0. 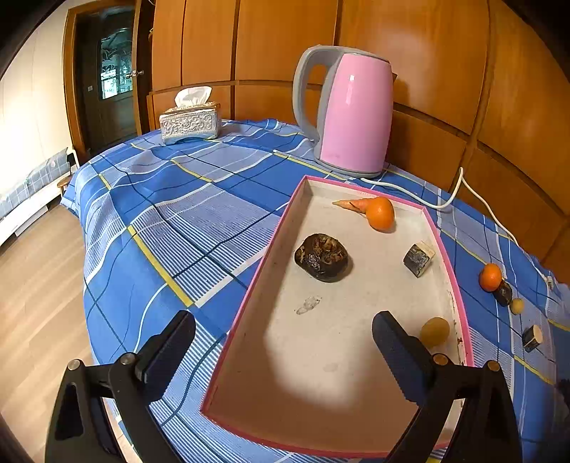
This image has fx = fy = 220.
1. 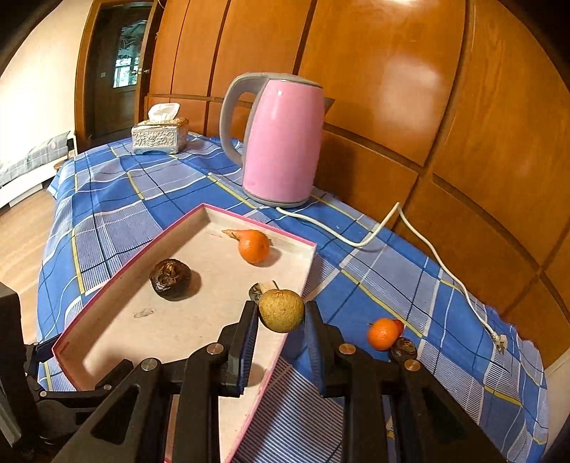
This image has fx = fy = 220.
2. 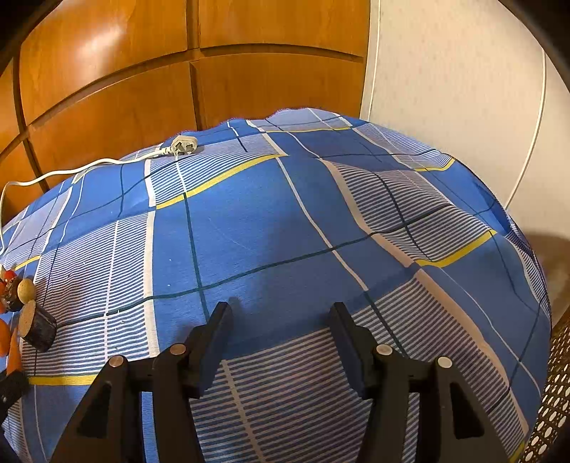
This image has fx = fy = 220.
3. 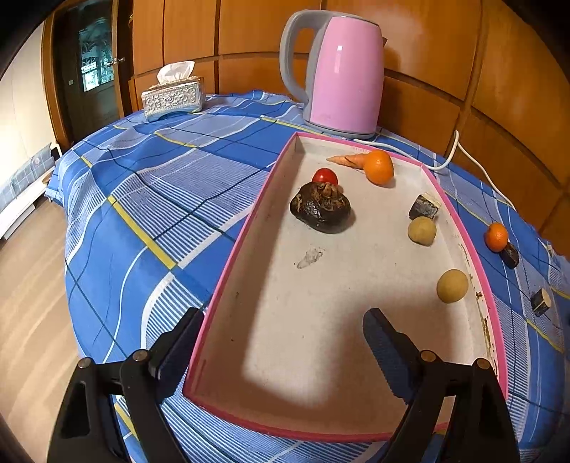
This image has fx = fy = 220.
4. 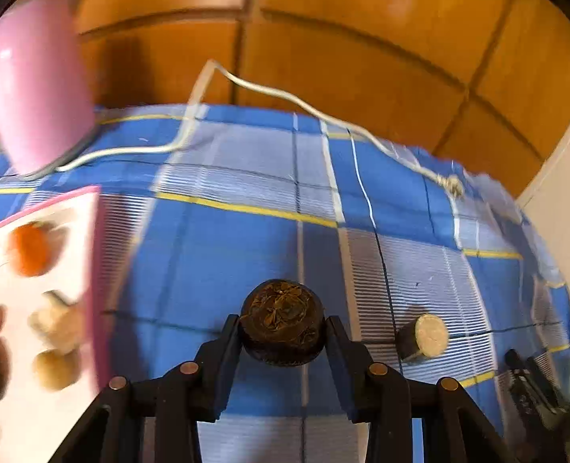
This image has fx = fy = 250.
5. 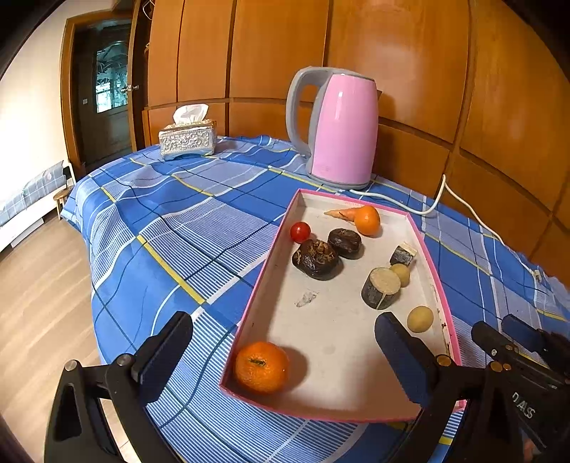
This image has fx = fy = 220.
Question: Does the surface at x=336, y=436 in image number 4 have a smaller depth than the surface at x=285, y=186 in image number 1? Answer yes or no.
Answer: Yes.

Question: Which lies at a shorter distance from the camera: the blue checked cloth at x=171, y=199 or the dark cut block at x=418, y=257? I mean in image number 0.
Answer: The dark cut block.

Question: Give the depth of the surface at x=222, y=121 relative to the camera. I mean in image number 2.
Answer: ~14.4 inches.

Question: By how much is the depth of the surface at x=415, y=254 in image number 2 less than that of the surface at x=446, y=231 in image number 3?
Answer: 1.2 inches.

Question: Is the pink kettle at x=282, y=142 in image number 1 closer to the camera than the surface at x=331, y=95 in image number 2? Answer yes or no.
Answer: Yes.

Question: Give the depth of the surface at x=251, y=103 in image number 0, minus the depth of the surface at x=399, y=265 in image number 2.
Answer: 19.6 inches.

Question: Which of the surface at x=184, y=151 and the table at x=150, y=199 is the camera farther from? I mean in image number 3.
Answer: The surface at x=184, y=151.

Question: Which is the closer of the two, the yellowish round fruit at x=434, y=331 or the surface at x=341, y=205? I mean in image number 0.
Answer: The yellowish round fruit at x=434, y=331.

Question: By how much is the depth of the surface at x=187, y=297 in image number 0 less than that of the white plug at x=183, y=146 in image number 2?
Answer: 3.2 inches.

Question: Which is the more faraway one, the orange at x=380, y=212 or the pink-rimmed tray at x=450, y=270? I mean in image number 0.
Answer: The orange.

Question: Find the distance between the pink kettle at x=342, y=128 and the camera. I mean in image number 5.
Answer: ~13.7 inches.

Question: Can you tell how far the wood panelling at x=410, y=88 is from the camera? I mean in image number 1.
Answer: ~11.7 inches.

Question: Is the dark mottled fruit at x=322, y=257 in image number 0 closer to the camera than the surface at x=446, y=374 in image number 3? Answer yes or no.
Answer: No.

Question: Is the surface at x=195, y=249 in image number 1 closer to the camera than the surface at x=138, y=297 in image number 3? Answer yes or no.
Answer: No.

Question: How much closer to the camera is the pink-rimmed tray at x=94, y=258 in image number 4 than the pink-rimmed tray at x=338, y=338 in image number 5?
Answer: 1.8 inches.

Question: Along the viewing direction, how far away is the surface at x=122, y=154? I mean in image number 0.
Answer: ~18.8 inches.

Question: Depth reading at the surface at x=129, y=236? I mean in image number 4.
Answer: ~6.6 inches.

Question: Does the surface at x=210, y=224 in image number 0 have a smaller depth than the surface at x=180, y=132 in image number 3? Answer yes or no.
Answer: Yes.

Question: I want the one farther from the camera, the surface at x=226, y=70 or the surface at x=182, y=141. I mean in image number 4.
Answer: The surface at x=226, y=70.

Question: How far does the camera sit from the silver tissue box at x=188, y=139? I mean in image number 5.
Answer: ~20.9 inches.

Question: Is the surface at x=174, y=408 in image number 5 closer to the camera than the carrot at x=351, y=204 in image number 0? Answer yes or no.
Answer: Yes.

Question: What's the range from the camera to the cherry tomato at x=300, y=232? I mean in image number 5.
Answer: ~10.4 inches.

